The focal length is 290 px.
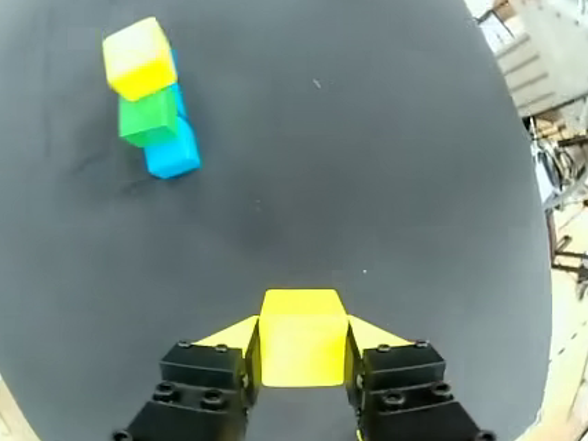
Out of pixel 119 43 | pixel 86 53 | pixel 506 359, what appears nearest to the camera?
pixel 119 43

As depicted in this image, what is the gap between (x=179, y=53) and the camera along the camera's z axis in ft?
0.643

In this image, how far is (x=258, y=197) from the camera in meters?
0.206

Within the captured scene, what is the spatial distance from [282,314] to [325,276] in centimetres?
11.9

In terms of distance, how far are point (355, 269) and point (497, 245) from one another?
0.152 m

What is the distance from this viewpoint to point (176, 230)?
7.87 inches

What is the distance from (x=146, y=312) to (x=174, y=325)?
0.025 m

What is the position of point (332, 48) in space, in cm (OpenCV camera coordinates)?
(3.1, -14.2, 20.9)

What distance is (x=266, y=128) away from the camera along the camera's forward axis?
0.673ft

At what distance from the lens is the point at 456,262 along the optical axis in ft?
0.737

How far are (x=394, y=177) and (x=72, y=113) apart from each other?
0.282 metres

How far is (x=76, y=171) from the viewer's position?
189 millimetres

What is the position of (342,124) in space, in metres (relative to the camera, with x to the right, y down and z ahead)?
(0.037, -0.073, 0.211)

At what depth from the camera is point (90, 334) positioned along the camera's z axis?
0.191 meters

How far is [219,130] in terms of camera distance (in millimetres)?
202

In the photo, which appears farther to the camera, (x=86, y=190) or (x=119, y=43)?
(x=86, y=190)

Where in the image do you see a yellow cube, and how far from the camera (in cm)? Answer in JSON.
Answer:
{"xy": [302, 325], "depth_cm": 9.3}

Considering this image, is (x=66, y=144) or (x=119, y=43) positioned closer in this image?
(x=119, y=43)
